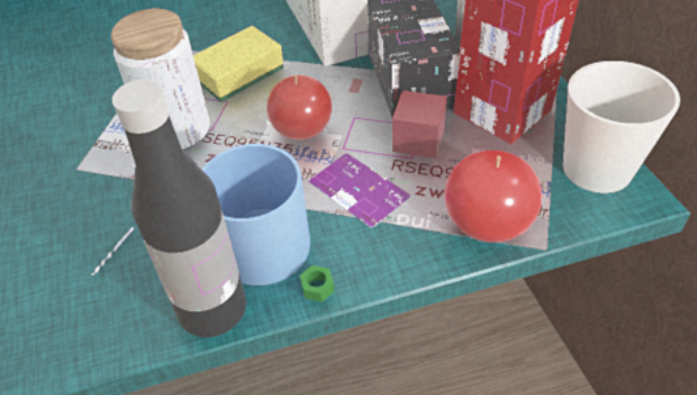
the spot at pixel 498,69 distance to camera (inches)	24.2
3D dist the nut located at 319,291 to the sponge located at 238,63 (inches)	12.0
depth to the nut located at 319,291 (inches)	21.2
